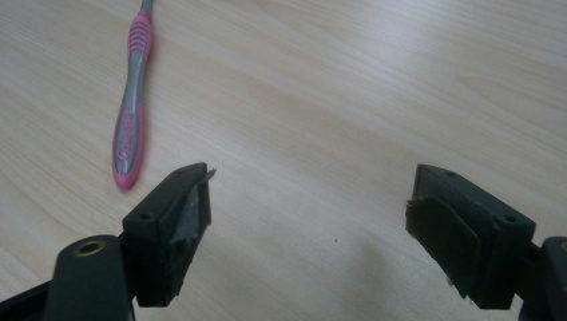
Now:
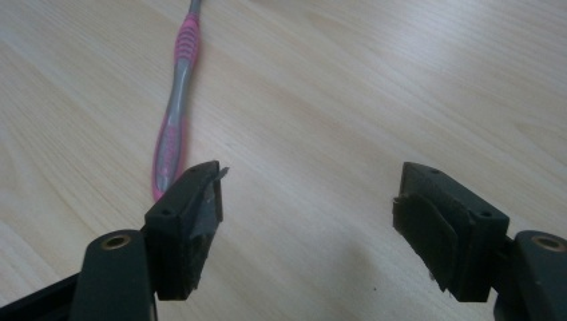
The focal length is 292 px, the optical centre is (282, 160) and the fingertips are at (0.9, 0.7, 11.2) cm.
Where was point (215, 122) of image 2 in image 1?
[174, 108]
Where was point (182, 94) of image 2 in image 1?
[138, 84]
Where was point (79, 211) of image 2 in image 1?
[43, 204]
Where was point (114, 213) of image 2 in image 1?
[78, 201]
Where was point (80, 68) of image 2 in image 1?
[37, 73]
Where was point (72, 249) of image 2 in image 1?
[38, 240]
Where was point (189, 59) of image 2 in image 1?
[143, 51]
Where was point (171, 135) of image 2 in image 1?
[128, 121]
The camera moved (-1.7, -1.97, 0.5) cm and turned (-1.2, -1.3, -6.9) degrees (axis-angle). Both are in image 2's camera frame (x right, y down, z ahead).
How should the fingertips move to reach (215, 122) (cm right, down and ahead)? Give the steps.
Same point in image 1: (174, 108)
Lens distortion: small
With the camera's turn undone = (174, 108) rotated by (1.2, 1.3, 6.9) degrees = (188, 90)
Shift in y = 90 - 122 = -32 px
Pixels from centre = 90 - 160 = -70 px
Depth = (focal length × move down - pixels from centre × move ahead) / shift = (292 × (-1.97) - (-70) × 0.5) / (-32) = (-575.24 - (-35)) / (-32) = -540.24 / (-32) = 16.9 cm
Right of the camera = (x - centre x) × depth / focal length = (215 - 282) × 16.9 / 292 = -3.9 cm
Down from the camera = (y - centre y) × depth / focal length = (122 - 160) × 16.9 / 292 = -2.2 cm
From the fingertips = (right, down, depth) - fingertips = (-3.9, -2.2, 16.9) - (0.9, 0.7, 11.2) = (-4.8, -2.9, 5.7) cm
Would closing now pinch that exact spot? no
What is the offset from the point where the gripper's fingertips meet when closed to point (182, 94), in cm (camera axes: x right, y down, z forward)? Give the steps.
Same point in image 1: (138, 84)
Lens distortion: small
With the camera's turn undone = (138, 84) rotated by (1.2, 1.3, 6.9) degrees = (156, 62)
Shift in y = 62 - 94 = -32 px
Pixels from centre = 62 - 160 = -98 px
Depth = (focal length × move down - pixels from centre × move ahead) / shift = (292 × (-1.97) - (-98) × 0.5) / (-32) = (-575.24 - (-49)) / (-32) = -526.24 / (-32) = 16.4 cm
Right of the camera = (x - centre x) × depth / focal length = (182 - 282) × 16.4 / 292 = -5.6 cm
Down from the camera = (y - centre y) × depth / focal length = (94 - 160) × 16.4 / 292 = -3.7 cm
From the fingertips = (right, down, depth) - fingertips = (-5.6, -3.7, 16.4) - (0.9, 0.7, 11.2) = (-6.5, -4.4, 5.2) cm
Would closing now pinch that exact spot? no
